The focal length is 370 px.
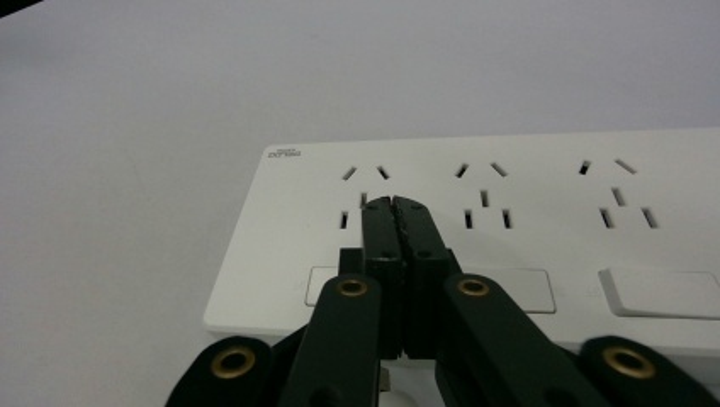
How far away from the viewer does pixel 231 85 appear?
0.25 meters

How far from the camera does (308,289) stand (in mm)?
118

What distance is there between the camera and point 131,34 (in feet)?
1.08

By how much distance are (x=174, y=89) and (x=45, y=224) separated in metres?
0.12

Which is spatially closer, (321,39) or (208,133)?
(208,133)

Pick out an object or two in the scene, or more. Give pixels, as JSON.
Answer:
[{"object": "end switch", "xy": [318, 285]}]

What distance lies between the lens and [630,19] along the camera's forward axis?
236 mm

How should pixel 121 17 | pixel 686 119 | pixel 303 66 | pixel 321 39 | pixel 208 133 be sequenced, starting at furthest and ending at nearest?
pixel 121 17, pixel 321 39, pixel 303 66, pixel 208 133, pixel 686 119

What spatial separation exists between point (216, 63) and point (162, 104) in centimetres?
5.2

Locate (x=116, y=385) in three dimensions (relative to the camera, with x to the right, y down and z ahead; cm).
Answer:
(-8.6, 6.5, 13.0)

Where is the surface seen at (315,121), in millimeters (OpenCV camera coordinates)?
(-25, -47, 211)

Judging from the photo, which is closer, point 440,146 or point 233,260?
point 233,260

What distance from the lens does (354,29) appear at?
27.7cm

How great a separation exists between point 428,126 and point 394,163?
0.189 ft

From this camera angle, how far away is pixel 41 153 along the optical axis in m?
0.23

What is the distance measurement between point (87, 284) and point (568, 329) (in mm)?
186

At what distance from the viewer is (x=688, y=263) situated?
4.22 inches

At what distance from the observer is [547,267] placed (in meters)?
0.11
